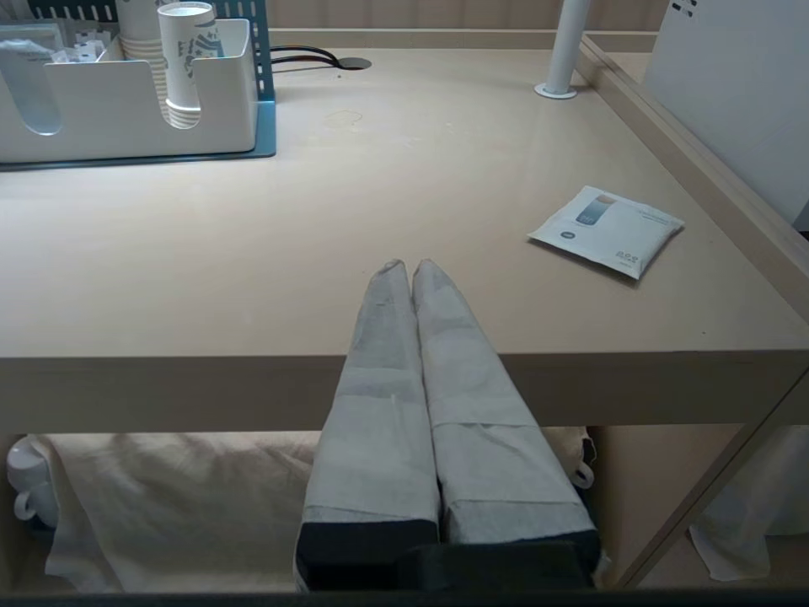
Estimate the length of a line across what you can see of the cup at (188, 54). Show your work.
Real size ≈ 5.5 cm
Opposite edges: (165, 57), (222, 50)
Apparent size = √((222 − 165)² + (57 − 50)²) = 57 px
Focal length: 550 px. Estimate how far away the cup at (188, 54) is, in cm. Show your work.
Depth = focal length × real size ÷ apparent size = 550 × 5.5 ÷ 57 = 53.1 cm
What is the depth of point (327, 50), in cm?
86.4
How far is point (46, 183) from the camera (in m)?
0.554
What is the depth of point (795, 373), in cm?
41.5
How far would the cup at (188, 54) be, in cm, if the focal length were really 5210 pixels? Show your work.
Depth = focal length × real size ÷ apparent size = 5210 × 5.5 ÷ 57 = 502.7 cm
